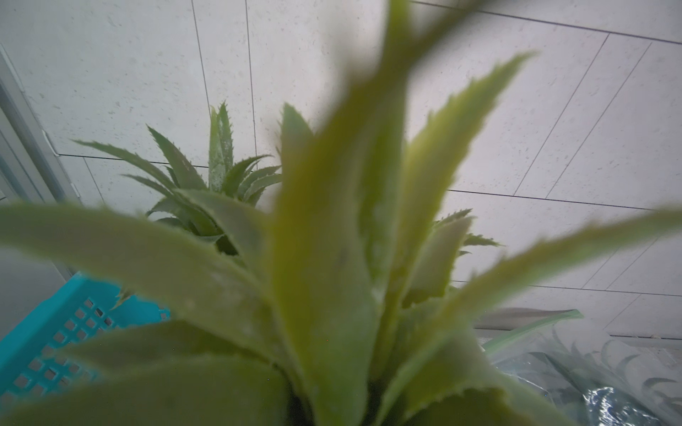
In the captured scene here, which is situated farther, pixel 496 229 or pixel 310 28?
pixel 496 229

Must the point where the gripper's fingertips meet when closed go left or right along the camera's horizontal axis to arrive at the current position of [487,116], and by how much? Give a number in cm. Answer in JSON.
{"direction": "right", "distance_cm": 12.8}

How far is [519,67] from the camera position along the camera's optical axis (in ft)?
0.614

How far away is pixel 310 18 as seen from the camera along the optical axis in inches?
6.93

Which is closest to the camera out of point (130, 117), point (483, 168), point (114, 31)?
point (114, 31)

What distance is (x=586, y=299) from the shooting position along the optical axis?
1.134 ft

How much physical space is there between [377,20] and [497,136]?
0.474ft

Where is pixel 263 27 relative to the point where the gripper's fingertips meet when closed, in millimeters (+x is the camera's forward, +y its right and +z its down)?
(83, -51, -188)

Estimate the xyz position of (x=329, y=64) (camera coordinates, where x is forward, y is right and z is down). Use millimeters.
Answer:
(191, -2, -119)

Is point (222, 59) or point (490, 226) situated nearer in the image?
point (222, 59)

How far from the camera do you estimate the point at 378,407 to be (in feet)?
0.210

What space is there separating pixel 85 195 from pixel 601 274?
0.620m

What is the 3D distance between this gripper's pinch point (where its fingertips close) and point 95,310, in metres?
0.236

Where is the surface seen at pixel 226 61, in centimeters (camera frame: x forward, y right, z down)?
(18.8, -8.3, -12.0)

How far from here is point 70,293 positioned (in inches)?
7.57

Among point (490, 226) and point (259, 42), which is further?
point (490, 226)

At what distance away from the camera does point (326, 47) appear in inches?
7.29

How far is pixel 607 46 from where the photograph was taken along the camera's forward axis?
0.183 m

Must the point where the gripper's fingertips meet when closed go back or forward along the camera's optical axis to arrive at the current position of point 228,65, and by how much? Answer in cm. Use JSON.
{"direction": "forward", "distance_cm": 9.4}

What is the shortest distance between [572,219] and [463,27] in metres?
0.241

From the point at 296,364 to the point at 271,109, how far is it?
0.196 metres

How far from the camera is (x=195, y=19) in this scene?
0.573ft

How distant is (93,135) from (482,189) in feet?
1.226

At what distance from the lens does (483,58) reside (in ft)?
0.618

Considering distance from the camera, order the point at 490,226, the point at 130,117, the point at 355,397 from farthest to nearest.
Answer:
the point at 490,226, the point at 130,117, the point at 355,397

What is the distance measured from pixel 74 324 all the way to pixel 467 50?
14.88 inches

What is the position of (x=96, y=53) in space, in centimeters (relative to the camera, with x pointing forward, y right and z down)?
(18.0, -17.8, -12.2)
